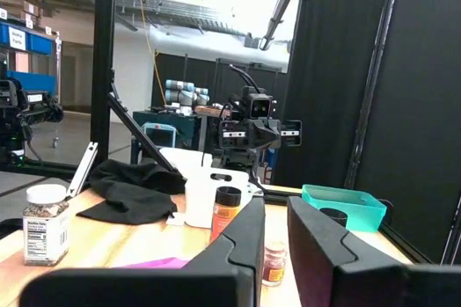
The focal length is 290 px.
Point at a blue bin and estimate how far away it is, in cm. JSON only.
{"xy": [363, 209], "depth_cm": 65.8}
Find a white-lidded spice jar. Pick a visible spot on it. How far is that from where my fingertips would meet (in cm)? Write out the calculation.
Where the fingertips would meet: pixel (275, 208), depth ≈ 10.9 cm
White-lidded spice jar: pixel (45, 216), depth ≈ 37.8 cm
Forward = object depth - fingertip depth = 37.8 - 10.9 = 26.9 cm
Right of the fingertips ≈ -28.3 cm
Down from the fingertips ≈ 5.7 cm
Distance = √(forward² + right² + down²) = √(26.9² + (-28.3)² + 5.7²) = 39.5 cm
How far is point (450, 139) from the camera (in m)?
1.32
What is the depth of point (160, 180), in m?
0.72
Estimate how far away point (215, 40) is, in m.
4.62
